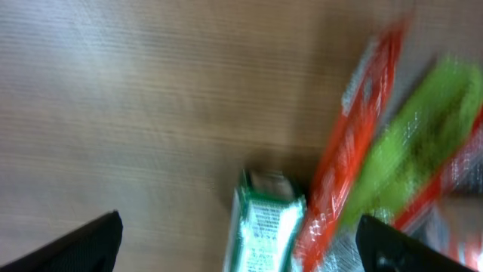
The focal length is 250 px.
How far is the green Axe Brand box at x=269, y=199 from the end effector fingertips? Reply in plain English.
=> Approximately 1.1 in.
